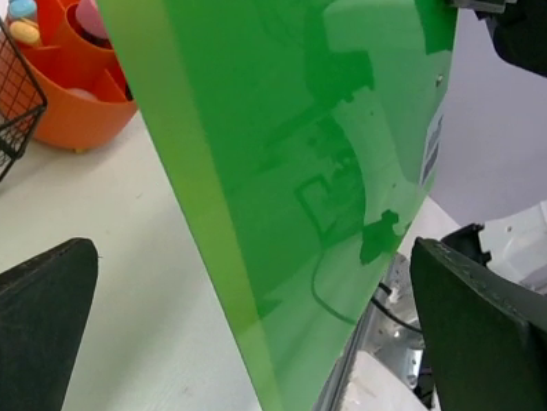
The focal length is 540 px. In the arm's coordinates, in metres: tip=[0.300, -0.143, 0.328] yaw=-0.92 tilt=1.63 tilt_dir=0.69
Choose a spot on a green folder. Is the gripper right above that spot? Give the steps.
Green folder: pixel (283, 99)
Where the gripper would land: (248, 251)
Gap right in the image ≈ -0.011 m (measured in the arm's xy plane; from this camera angle, the point appears right of the landing spot)
Gap up in the image ≈ 0.025 m
Image right, in the arm's axes = (cos(yaw), sin(yaw)) = (cos(-0.92), sin(-0.92)) = (0.606, -0.796)
Image up, in the arm's axes = (-sin(yaw), cos(yaw)) = (0.796, 0.606)
Move = gap right × image right + gap up × image up = -0.011 × (0.606, -0.796) + 0.025 × (0.796, 0.606) = (0.013, 0.024) m
Target = tip + move = (0.300, -0.143) + (0.013, 0.024) = (0.313, -0.119) m
Length of the move = √(0.013² + 0.024²) = 0.027 m
Lined up (within 0.02 m)? 0.027 ≥ 0.02, so no
